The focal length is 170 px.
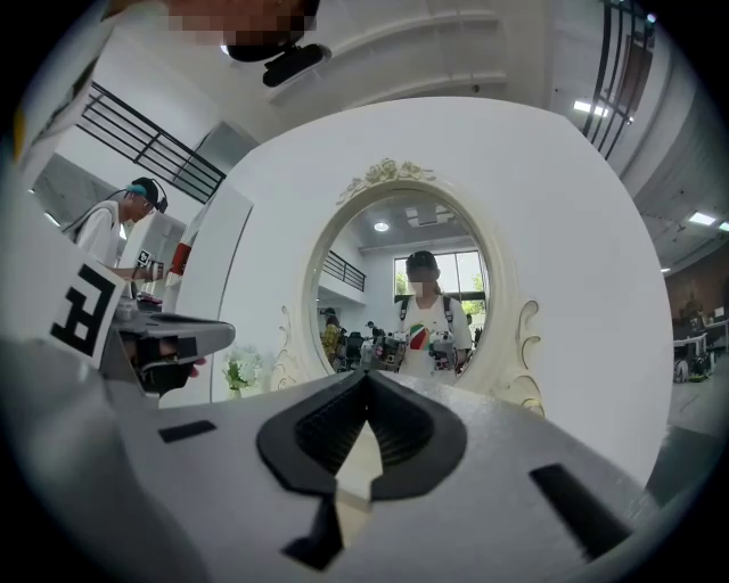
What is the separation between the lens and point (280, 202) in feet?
2.51

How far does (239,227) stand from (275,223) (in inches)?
18.83

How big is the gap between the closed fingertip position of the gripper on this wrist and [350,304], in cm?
35.1

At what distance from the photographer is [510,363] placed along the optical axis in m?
0.23

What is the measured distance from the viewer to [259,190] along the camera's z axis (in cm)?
103.4

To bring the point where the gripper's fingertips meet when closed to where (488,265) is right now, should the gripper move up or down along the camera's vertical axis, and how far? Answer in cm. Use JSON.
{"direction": "up", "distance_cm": 9.6}

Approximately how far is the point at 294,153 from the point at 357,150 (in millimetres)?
679

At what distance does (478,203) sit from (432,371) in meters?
0.38

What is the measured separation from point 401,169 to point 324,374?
58.5 cm

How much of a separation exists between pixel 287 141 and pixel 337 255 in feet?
4.95

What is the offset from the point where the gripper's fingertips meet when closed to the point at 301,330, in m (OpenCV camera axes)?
(-0.166, 0.063, 0.333)

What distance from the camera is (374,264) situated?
46.1 centimetres

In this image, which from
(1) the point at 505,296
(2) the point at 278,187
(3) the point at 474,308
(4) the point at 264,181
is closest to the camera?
(1) the point at 505,296

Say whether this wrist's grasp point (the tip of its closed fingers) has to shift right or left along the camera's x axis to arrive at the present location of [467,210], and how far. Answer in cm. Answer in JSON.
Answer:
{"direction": "right", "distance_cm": 23.2}

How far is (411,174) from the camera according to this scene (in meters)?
0.41

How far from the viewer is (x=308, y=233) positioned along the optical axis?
0.56 metres

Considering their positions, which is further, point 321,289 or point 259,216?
point 259,216

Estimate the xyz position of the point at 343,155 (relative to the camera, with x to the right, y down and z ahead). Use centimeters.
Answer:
(-9.6, -57.7, 63.6)

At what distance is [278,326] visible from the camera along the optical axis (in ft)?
1.62

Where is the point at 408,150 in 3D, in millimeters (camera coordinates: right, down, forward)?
(142, -454, 472)

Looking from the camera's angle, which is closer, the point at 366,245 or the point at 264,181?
the point at 366,245

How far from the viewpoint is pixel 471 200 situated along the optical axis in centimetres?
32.8

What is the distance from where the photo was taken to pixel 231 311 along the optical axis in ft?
2.34

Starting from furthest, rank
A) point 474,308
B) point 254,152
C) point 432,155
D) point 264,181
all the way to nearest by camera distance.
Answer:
point 254,152 > point 264,181 > point 432,155 > point 474,308

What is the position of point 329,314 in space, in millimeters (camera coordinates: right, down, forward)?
(-100, 76, 471)

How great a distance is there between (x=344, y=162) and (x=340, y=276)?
493 millimetres

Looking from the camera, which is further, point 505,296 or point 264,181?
point 264,181
